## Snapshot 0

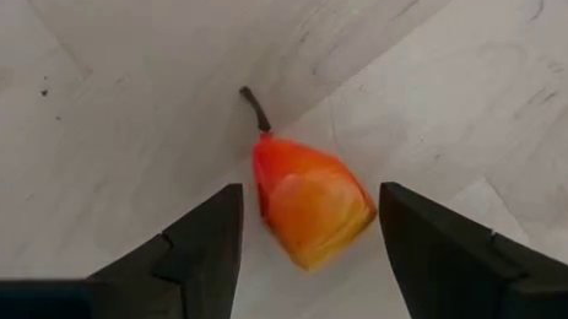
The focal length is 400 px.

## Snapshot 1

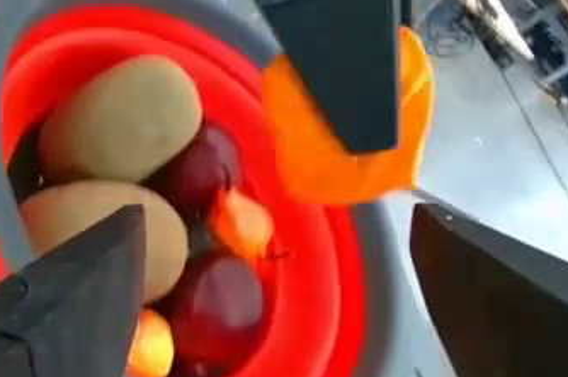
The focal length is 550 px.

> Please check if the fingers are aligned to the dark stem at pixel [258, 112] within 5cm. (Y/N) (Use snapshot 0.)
Y
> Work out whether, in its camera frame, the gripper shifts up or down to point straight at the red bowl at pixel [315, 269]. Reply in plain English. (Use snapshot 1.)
Seen from the hand camera, aiming at the red bowl at pixel [315, 269] calls for a shift down.
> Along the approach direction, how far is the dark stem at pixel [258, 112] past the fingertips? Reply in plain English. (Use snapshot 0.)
Projected onto the approach axis, the distance from the fingertips to the dark stem at pixel [258, 112] comes to 1.7cm.
